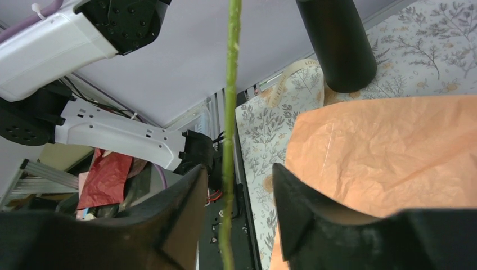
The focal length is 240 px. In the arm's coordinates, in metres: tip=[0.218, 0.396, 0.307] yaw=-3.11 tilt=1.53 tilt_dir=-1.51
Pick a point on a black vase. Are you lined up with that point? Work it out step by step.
Black vase: pixel (330, 16)
Spot straight below the gripper: (355, 254)
Error right in the image ~ 0.084 m, ignoring height (the point only appears left of the landing spot because of the viewpoint)
Error up in the image ~ 0.294 m
Image right, in the arm's axes = (cos(yaw), sin(yaw)) = (cos(-3.11), sin(-3.11)) = (-1.000, -0.032)
Image up, in the arm's axes = (-sin(yaw), cos(yaw)) = (0.032, -1.000)
Move = error right * image right + error up * image up = 0.084 * (-1.000, -0.032) + 0.294 * (0.032, -1.000) = (-0.075, -0.297) m
Goal = tip + move = (0.218, 0.396) + (-0.075, -0.297) = (0.143, 0.099) m
Length of the move = sqrt((-0.075)**2 + (-0.297)**2) = 0.306 m
Lined up (within 0.02 m)? 0.306 >= 0.02, so no
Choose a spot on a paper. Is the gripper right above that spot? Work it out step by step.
Paper: pixel (381, 152)
Spot straight below the gripper: (355, 254)
Error right in the image ~ 0.080 m
Error up in the image ~ 0.131 m
Image right, in the arm's axes = (cos(yaw), sin(yaw)) = (cos(-3.11), sin(-3.11)) = (-1.000, -0.032)
Image up, in the arm's axes = (-sin(yaw), cos(yaw)) = (0.032, -1.000)
Move = error right * image right + error up * image up = 0.080 * (-1.000, -0.032) + 0.131 * (0.032, -1.000) = (-0.076, -0.134) m
Goal = tip + move = (0.218, 0.396) + (-0.076, -0.134) = (0.142, 0.262) m
Length of the move = sqrt((-0.076)**2 + (-0.134)**2) = 0.154 m
Lined up (within 0.02 m)? 0.154 >= 0.02, so no
